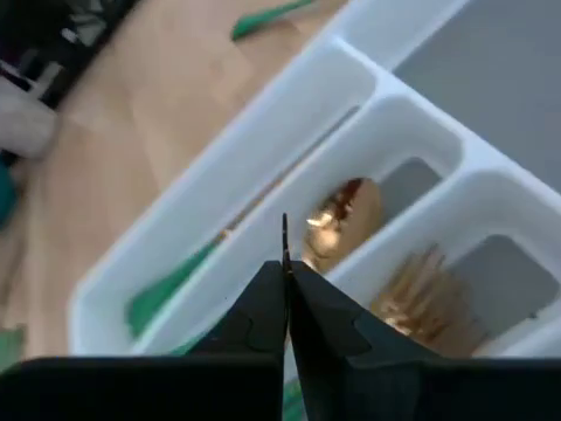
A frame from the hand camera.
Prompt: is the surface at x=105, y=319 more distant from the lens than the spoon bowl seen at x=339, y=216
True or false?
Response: True.

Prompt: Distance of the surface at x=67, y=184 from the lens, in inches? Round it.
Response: About 19 inches.

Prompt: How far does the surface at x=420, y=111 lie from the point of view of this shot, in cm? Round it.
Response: About 18 centimetres.

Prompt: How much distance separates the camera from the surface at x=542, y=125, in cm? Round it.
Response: About 18 centimetres.

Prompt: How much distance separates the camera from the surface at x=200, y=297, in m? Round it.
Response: About 0.24 metres.

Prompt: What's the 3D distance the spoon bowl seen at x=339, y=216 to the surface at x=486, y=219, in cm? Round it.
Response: About 6 centimetres.

